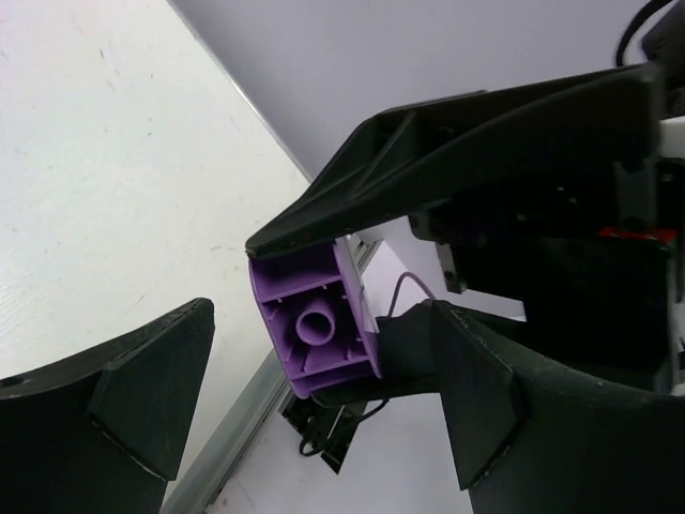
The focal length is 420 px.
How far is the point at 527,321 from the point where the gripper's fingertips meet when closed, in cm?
8.7

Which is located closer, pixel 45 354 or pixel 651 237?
pixel 651 237

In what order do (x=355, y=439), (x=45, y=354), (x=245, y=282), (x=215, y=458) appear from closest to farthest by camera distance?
1. (x=45, y=354)
2. (x=215, y=458)
3. (x=245, y=282)
4. (x=355, y=439)

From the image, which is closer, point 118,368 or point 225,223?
point 118,368

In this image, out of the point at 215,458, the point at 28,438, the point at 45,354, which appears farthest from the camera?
the point at 215,458

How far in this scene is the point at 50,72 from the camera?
45.5cm

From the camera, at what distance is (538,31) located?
51.6 centimetres

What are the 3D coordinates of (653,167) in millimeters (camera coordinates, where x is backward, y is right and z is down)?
(-122, 94, -27)

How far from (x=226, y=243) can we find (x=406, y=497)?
451 millimetres

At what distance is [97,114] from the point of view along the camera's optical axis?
47.7 cm

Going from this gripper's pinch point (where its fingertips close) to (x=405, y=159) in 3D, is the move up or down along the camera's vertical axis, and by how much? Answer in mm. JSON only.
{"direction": "up", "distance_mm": 54}

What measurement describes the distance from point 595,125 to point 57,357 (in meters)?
0.43

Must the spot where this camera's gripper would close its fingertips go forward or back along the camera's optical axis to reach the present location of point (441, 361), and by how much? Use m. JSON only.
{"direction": "back", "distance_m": 0.020}

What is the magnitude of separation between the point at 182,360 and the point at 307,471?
1.492 feet

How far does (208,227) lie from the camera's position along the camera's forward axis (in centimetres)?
53.2

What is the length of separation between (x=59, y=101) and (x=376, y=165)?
457 millimetres

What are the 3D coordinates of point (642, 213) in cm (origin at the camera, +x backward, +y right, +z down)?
(-12.8, 9.5, -1.5)

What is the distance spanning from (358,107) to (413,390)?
57.4cm

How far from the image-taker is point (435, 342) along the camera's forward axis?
5.42 inches

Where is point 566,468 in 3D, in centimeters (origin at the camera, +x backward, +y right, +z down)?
(-6.1, 3.4, 3.0)

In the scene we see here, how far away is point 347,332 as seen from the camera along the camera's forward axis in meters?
0.15

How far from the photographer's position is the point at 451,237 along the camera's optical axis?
0.596 ft

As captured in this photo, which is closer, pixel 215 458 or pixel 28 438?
pixel 28 438

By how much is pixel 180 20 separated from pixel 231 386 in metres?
0.53

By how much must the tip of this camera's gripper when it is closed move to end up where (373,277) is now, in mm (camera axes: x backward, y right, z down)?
(-582, 72, 12)

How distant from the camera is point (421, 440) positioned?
2.231 ft

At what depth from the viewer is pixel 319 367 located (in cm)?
14.9
